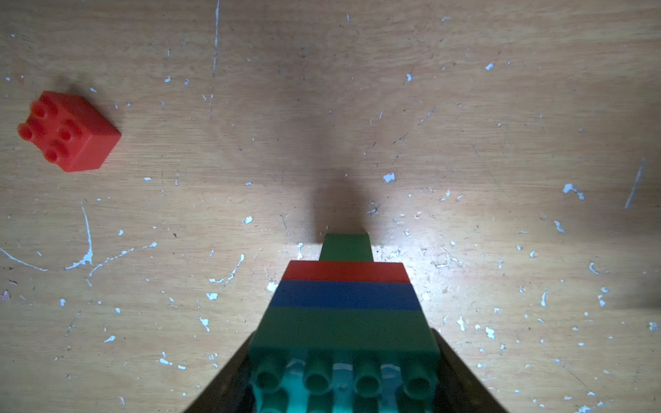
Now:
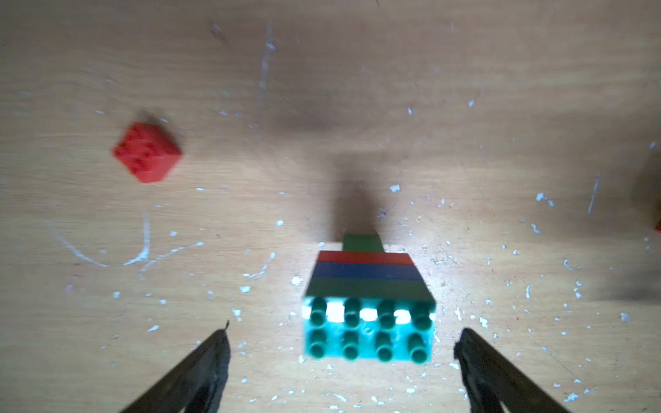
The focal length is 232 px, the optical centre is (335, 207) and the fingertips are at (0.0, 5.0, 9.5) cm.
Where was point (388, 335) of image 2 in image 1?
[371, 399]
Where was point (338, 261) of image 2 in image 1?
[310, 277]
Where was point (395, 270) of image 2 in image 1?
[384, 292]
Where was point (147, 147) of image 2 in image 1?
[66, 126]
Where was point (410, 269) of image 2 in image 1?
[405, 290]
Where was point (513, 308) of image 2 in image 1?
[525, 317]
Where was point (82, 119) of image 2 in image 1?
out of view
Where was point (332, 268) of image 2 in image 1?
[300, 290]
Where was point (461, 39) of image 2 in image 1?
out of view
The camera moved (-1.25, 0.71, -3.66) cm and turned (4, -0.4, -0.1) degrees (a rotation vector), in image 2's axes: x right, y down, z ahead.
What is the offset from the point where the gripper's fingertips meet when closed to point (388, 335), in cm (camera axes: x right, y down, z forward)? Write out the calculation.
Match in image 1: (371, 399)
Lens distortion: small
Corrected for the turn = (371, 399) rotated by (-4, 0.4, 0.1) degrees = (375, 428)
Shift in y = 428 - 335 = 93 px
Pixels from centre = 428 - 207 = 221 px
Depth = (focal length · move down - pixels from centre · move ahead) / shift = (232 · 0.71 - 221 · (-3.66)) / 93 = (164.72 - (-808.86)) / 93 = 973.58 / 93 = 10.5 cm
Right of the camera ≈ 2.4 cm
Down from the camera ≈ 5.4 cm
Offset = (right, down, depth) - fingertips = (2.4, 5.4, 10.5) - (0.0, 5.0, 9.5) = (2.4, 0.4, 1.0) cm
Is that point where the fingertips would close? maybe
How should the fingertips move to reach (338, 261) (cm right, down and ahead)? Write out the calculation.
Match in image 1: (310, 277)
Lens distortion: small
Corrected for the turn = (310, 277) rotated by (-4, 0.4, 0.1) degrees = (311, 295)
Shift in y = 295 - 261 = 34 px
Pixels from centre = 295 - 207 = 88 px
Depth = (focal length · move down - pixels from centre · move ahead) / shift = (232 · 0.71 - 88 · (-3.66)) / 34 = (164.72 - (-322.08)) / 34 = 486.8 / 34 = 14.3 cm
Right of the camera ≈ 0.2 cm
Down from the camera ≈ 3.1 cm
Offset = (right, down, depth) - fingertips = (0.2, 3.1, 14.3) - (0.0, 5.0, 9.5) = (0.2, -1.9, 4.8) cm
Is that point where the fingertips would close? no
